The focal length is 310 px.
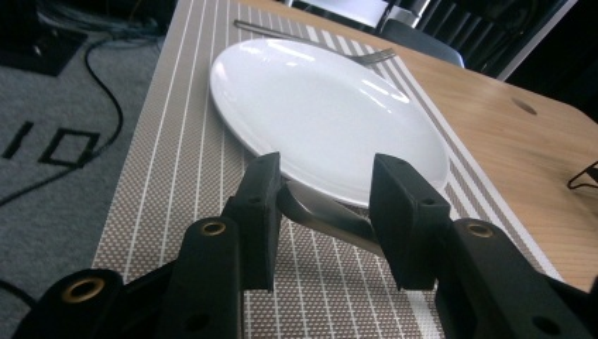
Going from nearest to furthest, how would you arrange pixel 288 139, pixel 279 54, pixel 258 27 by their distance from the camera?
pixel 288 139 < pixel 279 54 < pixel 258 27

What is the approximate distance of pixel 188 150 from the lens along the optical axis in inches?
7.27

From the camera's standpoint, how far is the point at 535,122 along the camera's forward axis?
47.2cm

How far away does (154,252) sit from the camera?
136 millimetres

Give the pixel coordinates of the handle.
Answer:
(325,215)

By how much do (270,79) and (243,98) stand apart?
0.149 feet

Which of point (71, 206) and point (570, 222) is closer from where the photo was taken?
point (570, 222)

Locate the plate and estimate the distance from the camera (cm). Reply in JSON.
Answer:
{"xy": [318, 106], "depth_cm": 26.6}

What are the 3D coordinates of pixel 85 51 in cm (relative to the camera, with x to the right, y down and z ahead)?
(-82.2, -45.5, 116.7)

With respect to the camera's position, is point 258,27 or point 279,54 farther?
point 258,27

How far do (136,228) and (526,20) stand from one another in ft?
3.96

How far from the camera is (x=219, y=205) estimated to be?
0.542ft

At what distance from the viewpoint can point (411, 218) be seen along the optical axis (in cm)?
7.6

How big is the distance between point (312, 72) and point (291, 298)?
8.78 inches

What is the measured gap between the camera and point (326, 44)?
38.6 cm

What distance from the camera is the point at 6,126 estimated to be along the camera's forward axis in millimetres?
846

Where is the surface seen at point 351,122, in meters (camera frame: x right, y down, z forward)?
(0.046, -0.042, 0.268)

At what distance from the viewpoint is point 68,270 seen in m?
0.67

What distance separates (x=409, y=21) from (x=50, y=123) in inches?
71.18

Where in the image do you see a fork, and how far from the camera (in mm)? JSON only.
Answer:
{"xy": [375, 57], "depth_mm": 390}
